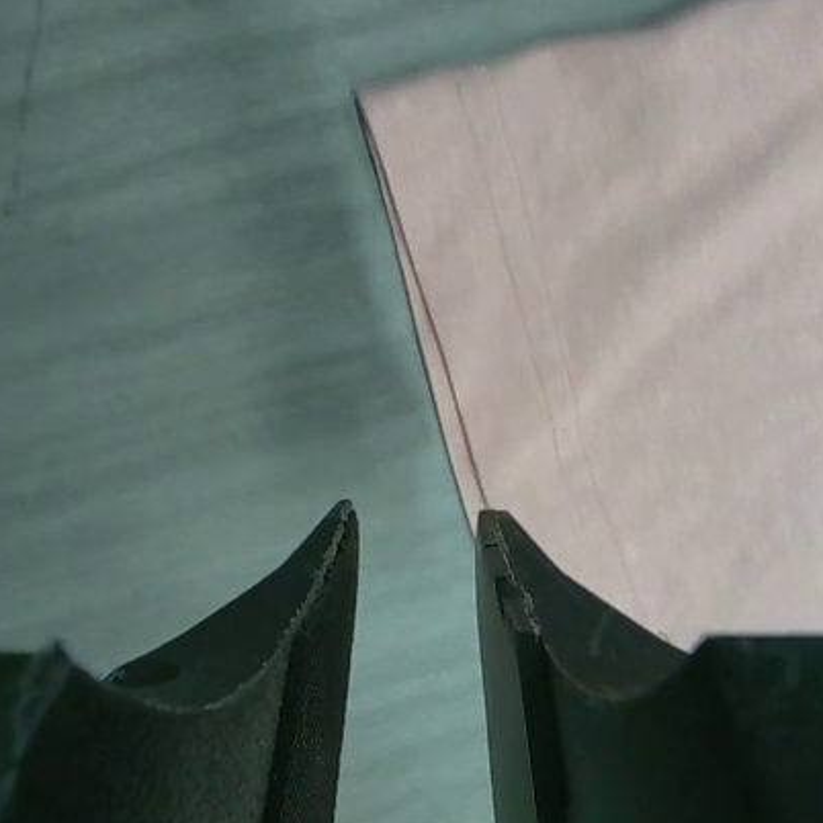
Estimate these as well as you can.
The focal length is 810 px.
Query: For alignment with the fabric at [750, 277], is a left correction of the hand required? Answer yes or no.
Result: No
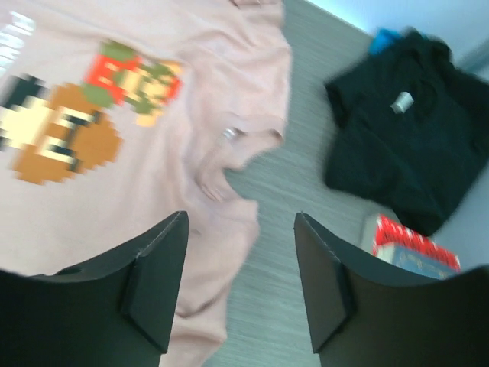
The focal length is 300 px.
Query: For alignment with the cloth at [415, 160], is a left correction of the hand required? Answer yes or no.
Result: No
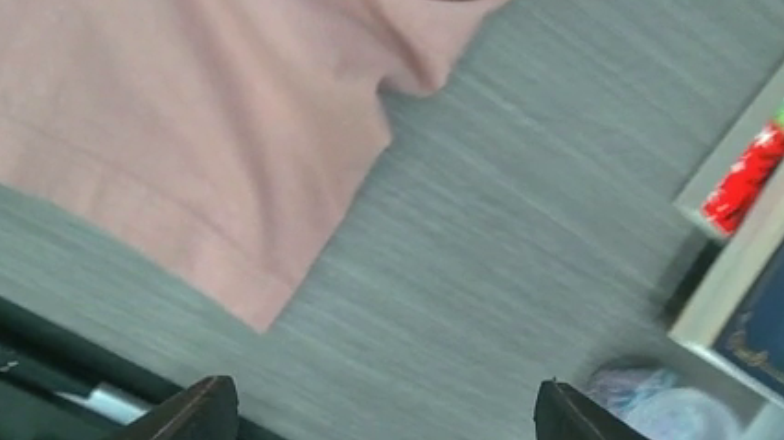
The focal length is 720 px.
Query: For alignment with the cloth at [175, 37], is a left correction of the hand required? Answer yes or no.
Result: Yes
